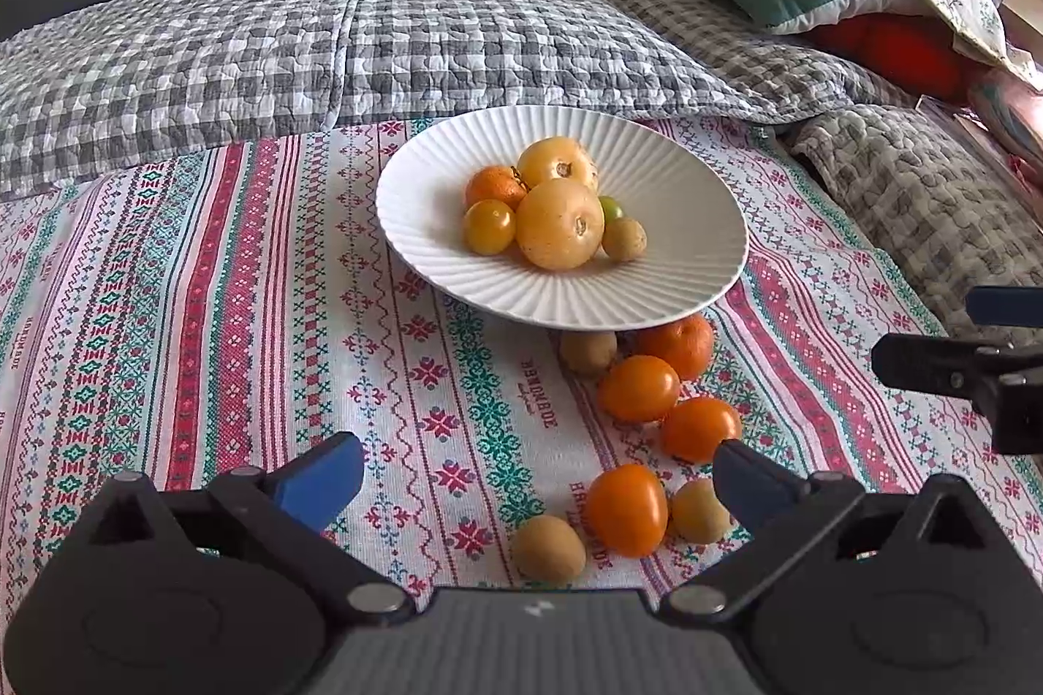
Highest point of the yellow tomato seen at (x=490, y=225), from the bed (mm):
41
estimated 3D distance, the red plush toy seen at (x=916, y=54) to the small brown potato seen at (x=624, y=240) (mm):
547
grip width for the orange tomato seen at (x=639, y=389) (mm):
33
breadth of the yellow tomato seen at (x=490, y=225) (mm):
27
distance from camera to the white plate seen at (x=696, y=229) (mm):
316
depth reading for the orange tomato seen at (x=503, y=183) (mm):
299
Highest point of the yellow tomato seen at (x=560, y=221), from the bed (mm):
45
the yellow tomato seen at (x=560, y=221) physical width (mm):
48
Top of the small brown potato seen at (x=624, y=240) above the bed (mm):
29
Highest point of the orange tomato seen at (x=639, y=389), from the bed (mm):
23
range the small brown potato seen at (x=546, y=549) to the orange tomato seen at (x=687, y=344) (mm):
122
